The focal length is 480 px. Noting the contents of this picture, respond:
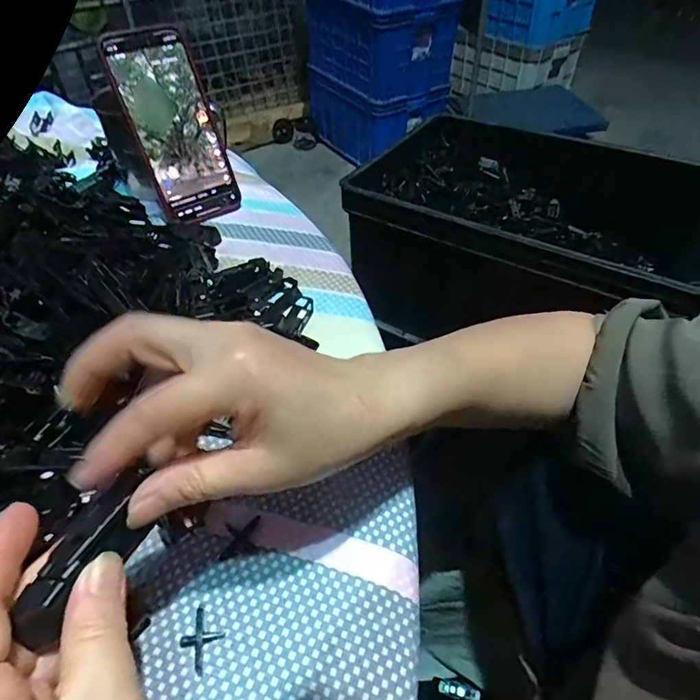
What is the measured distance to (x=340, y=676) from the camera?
8.50 inches

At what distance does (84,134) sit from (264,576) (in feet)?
1.91

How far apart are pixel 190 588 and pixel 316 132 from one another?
2542 millimetres

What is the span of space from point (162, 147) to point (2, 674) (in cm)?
41.7

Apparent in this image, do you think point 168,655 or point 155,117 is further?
point 155,117

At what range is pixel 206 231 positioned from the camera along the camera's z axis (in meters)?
0.43

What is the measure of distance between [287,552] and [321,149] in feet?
8.14

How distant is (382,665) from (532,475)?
19.9 cm

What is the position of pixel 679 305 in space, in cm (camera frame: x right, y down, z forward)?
(45.2, -6.2, 65.5)

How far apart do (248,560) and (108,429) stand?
116mm

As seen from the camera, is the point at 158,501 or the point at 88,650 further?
the point at 158,501

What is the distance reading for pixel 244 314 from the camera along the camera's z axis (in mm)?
362

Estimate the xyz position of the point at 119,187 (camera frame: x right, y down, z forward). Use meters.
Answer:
(-0.246, -0.173, 0.509)

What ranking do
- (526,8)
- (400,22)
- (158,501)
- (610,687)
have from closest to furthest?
(158,501)
(610,687)
(400,22)
(526,8)

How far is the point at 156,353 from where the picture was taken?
19.0 centimetres

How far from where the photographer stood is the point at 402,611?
0.770 ft

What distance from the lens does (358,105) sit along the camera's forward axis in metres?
2.18

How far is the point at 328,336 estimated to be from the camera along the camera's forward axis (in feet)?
1.27

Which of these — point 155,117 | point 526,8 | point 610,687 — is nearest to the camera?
point 610,687

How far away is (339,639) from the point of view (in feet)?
0.74

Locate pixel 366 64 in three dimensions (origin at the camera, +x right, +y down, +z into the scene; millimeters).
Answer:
(66, -1166, 1949)

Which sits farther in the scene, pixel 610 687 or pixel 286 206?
pixel 286 206

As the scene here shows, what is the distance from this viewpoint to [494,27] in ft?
7.64
